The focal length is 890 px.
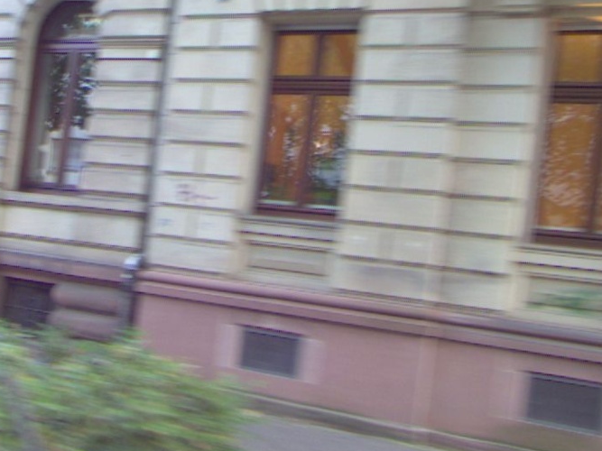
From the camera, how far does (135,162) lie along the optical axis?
9.30 meters

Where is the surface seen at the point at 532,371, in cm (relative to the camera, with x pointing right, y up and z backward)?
(188, -117, -772)

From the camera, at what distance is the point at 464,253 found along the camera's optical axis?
26.5ft

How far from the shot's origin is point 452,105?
812 centimetres

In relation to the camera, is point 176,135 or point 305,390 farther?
point 176,135

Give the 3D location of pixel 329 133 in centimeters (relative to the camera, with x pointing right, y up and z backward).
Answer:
(37, 128, -1317)

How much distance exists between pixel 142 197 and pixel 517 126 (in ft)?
12.2

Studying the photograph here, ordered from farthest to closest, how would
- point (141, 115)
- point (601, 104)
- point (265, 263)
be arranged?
point (141, 115) → point (265, 263) → point (601, 104)

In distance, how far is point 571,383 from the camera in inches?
302

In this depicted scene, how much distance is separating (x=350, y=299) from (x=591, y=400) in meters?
2.11

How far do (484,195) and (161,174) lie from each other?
10.5 feet

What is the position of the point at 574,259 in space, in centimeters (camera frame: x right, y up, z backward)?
(221, -28, -786)

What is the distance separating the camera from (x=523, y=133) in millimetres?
7995

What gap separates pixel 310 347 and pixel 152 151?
269 cm

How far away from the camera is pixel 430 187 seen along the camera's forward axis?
8.08 metres

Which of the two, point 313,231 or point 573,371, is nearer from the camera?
point 573,371

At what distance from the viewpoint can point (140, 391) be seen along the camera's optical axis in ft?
16.1

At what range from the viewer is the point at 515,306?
315 inches

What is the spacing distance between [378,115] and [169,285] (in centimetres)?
256

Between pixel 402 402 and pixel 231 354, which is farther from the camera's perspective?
pixel 231 354

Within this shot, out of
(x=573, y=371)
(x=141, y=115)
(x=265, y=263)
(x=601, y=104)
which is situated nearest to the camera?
(x=573, y=371)

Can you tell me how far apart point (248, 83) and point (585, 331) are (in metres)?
3.72

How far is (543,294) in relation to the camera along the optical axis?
313 inches
